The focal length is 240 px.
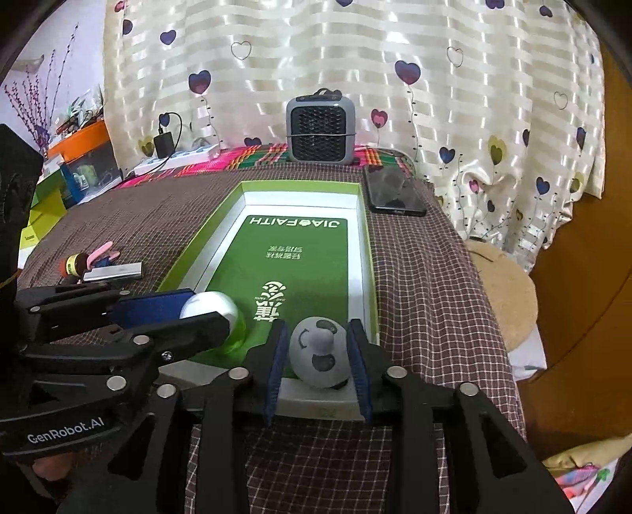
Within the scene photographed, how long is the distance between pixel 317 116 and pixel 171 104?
427 millimetres

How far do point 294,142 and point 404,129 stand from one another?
0.856 feet

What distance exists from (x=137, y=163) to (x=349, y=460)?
0.783 meters

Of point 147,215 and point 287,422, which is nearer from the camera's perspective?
point 287,422

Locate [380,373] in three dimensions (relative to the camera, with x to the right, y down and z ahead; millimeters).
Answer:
(23, 38, 78)

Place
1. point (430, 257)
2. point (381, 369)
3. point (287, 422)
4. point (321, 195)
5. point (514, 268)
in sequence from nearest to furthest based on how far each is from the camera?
1. point (381, 369)
2. point (287, 422)
3. point (430, 257)
4. point (321, 195)
5. point (514, 268)

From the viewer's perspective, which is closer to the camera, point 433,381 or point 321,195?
point 433,381

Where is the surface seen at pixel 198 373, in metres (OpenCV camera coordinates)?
(-0.068, 0.063, 0.121)

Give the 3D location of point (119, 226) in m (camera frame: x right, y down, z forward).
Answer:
(-0.283, -0.058, 0.268)

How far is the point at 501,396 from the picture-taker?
9.8 cm

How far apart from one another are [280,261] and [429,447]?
170 mm

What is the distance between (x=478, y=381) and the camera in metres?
0.108

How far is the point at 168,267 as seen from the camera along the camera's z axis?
198 mm

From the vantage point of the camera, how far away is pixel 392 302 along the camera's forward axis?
164 mm

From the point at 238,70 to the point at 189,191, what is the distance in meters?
0.304

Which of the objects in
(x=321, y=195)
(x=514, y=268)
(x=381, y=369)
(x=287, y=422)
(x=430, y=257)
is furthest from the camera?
(x=514, y=268)

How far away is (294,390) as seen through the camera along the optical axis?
0.380 ft

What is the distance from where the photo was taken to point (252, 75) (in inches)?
15.18

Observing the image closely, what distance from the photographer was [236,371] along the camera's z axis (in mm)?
75

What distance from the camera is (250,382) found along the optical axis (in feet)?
0.236

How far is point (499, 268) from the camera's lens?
1.212 ft

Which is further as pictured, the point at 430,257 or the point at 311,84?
the point at 311,84

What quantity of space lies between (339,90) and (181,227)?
0.402m
